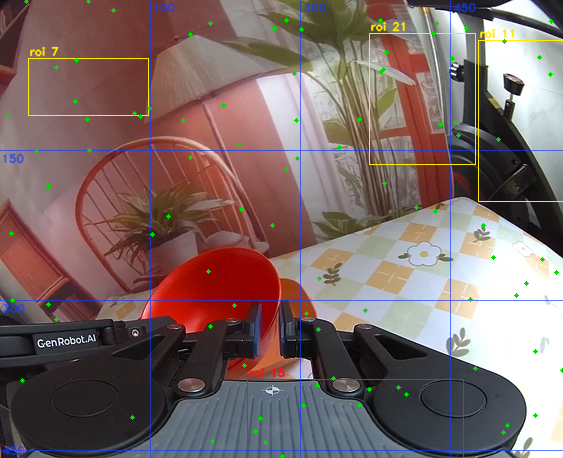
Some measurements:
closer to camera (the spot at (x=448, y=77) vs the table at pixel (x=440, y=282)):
The table at pixel (x=440, y=282).
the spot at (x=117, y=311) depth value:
563 millimeters.
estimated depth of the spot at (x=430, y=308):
287 millimeters.
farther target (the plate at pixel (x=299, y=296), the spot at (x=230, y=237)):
The spot at (x=230, y=237).
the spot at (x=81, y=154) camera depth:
427 millimeters.
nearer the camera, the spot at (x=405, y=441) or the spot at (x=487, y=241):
The spot at (x=405, y=441).
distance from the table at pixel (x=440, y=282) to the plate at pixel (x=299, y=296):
205 millimeters.
